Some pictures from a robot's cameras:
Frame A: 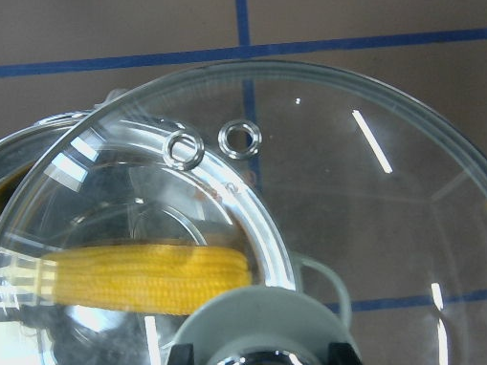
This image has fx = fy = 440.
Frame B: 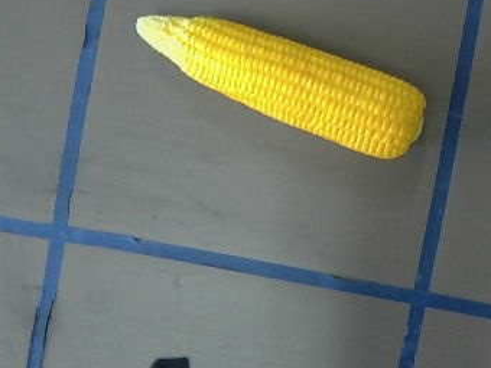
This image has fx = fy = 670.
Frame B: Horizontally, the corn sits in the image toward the right.
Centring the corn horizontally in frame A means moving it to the right.
